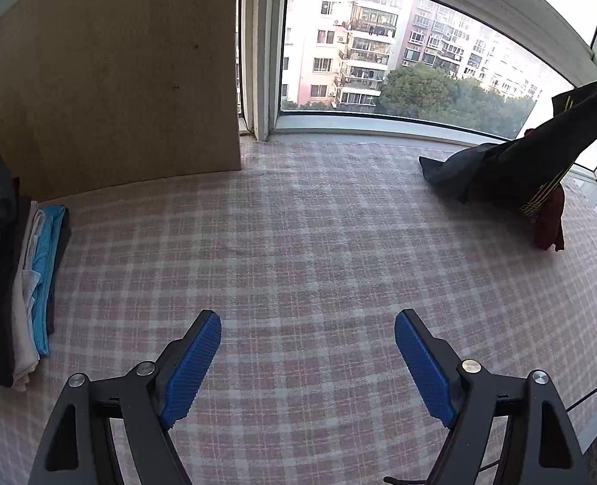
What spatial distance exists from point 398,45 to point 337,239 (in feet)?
1.267

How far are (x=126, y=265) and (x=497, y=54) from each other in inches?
31.74

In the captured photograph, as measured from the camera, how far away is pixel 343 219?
0.376 m

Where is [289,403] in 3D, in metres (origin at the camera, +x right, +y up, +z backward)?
(-0.011, -0.166, -0.240)

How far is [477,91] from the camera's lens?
44.5 centimetres

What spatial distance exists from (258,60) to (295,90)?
131 mm

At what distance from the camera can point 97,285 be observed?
288mm

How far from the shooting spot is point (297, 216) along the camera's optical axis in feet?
1.223

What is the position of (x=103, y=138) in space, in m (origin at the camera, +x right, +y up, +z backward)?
(-0.310, 0.161, -0.314)

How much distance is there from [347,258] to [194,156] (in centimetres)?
27.9

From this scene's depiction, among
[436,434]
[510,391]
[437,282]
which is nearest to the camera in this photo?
[510,391]

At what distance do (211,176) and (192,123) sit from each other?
3.75 inches

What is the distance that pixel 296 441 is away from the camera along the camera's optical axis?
217mm

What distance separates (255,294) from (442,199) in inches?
13.84

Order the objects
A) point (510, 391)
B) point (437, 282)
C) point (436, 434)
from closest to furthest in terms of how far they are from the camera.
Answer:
point (510, 391), point (436, 434), point (437, 282)

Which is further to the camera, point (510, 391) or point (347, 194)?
point (347, 194)

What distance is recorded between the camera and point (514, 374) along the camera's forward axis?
0.816ft

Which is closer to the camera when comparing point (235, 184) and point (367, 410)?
point (367, 410)

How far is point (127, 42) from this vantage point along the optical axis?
218 millimetres

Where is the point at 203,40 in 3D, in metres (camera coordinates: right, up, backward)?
(-0.123, 0.254, -0.249)

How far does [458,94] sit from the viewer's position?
1.511ft

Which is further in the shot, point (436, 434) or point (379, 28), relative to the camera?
point (379, 28)

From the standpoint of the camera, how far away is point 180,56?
0.848 ft
